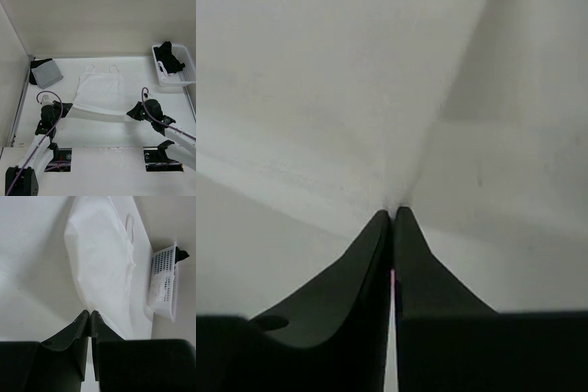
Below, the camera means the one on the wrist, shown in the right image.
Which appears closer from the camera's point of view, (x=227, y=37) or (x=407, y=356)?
(x=407, y=356)

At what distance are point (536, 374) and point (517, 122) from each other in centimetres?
18.0

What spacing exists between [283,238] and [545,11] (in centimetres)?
19.8

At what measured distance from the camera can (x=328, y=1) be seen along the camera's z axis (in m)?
0.258

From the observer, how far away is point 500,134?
20.9 centimetres

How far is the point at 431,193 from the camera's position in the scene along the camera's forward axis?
0.237m

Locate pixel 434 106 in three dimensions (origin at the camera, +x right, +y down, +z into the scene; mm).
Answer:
(18, -39, 227)

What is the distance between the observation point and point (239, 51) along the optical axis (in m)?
0.308

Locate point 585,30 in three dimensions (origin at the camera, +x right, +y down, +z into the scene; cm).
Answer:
(6.8, -5.8, 17.9)

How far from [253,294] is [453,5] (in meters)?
0.227

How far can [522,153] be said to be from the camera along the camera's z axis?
203 millimetres

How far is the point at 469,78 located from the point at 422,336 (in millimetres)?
191

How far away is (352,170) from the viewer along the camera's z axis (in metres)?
0.266

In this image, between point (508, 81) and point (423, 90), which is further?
point (423, 90)

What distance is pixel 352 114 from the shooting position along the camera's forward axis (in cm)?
26.0

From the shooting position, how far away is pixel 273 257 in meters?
0.326

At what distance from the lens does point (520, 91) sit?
20.0 centimetres

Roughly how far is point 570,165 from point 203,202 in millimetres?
267

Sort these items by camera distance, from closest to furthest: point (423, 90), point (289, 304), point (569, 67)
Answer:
point (289, 304) < point (569, 67) < point (423, 90)

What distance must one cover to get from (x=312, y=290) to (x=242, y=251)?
0.881 ft

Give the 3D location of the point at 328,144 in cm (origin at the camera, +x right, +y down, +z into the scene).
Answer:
(-3.3, -2.7, 27.4)

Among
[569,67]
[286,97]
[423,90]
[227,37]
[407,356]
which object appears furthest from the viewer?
[227,37]

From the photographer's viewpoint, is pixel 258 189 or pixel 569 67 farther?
pixel 258 189
